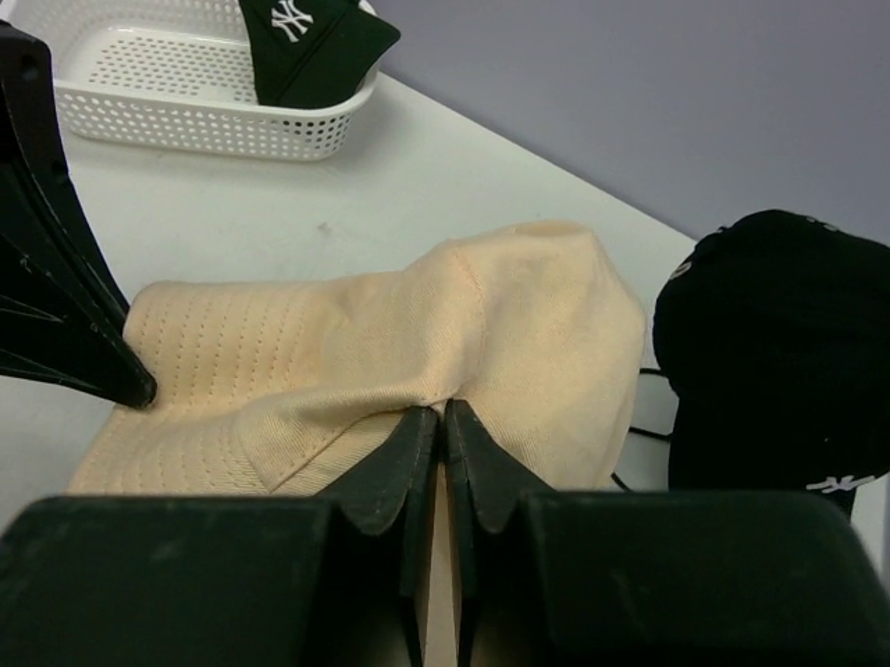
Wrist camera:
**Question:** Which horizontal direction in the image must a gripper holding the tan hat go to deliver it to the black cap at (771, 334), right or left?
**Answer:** right

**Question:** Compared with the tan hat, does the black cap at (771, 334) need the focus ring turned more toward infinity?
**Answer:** yes

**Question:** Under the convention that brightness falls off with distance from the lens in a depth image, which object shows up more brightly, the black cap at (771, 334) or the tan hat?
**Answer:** the tan hat

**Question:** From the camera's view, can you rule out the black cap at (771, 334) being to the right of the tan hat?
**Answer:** no

